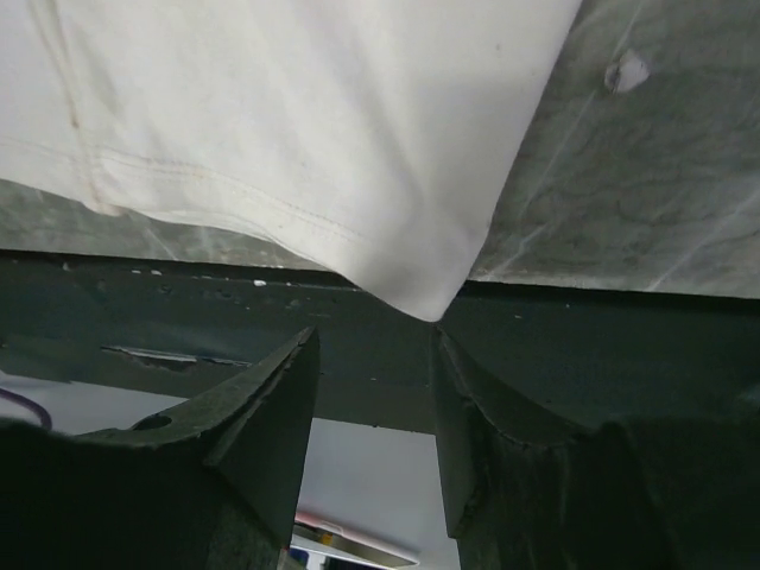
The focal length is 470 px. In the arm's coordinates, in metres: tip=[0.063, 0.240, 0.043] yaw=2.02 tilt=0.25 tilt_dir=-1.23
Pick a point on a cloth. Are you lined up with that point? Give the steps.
Cloth: at (344, 131)
Where the gripper would land: (389, 294)
Offset right in the image ≈ -0.017 m
Offset up in the image ≈ 0.053 m
Image right, in the arm's axes = (cos(yaw), sin(yaw)) = (cos(2.02), sin(2.02)) = (-0.434, 0.901)
Image up, in the arm's axes = (-sin(yaw), cos(yaw)) = (-0.901, -0.434)
Move = offset right × image right + offset up × image up = -0.017 × (-0.434, 0.901) + 0.053 × (-0.901, -0.434) = (-0.040, -0.038) m
Target = tip + move = (0.063, 0.240) + (-0.040, -0.038) = (0.023, 0.202) m
Length of the move = √((-0.040)² + (-0.038)²) = 0.055 m
Lined up (within 0.02 m)? 0.055 ≥ 0.02, so no
